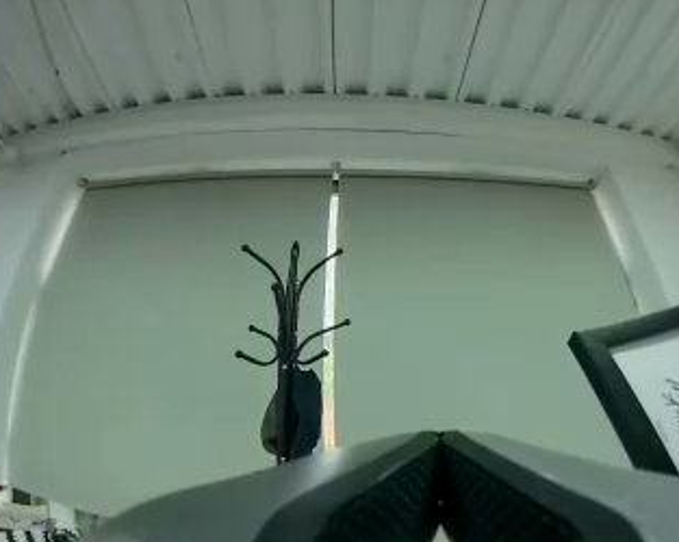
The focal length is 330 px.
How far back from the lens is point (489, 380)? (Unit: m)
I'd say 1.300 metres.

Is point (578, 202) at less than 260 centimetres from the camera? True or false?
true

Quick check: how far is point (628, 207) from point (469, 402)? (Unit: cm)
Somewhere around 152.2 centimetres.

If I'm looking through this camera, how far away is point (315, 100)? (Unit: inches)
Its depth is about 71.2 inches.

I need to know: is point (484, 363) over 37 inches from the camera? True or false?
true

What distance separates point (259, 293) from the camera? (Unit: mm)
About 1605 millimetres.

